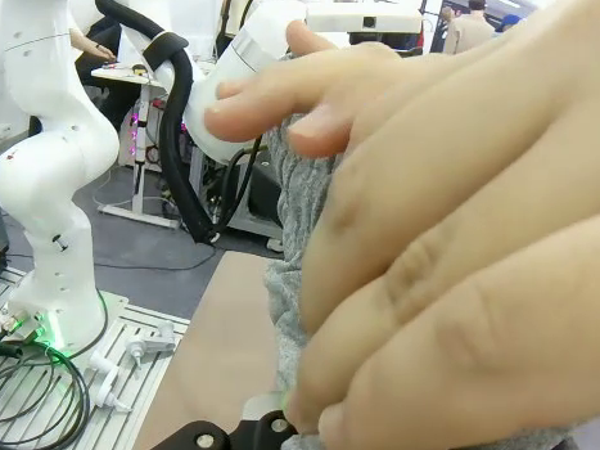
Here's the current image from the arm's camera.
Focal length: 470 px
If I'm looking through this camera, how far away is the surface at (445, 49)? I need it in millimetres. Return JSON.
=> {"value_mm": 3854}
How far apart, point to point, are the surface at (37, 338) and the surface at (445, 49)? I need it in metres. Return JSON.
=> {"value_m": 4.026}
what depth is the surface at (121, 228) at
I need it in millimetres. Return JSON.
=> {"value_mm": 2597}
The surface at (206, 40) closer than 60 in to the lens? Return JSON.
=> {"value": false}
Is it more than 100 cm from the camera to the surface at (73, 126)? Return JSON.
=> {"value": false}
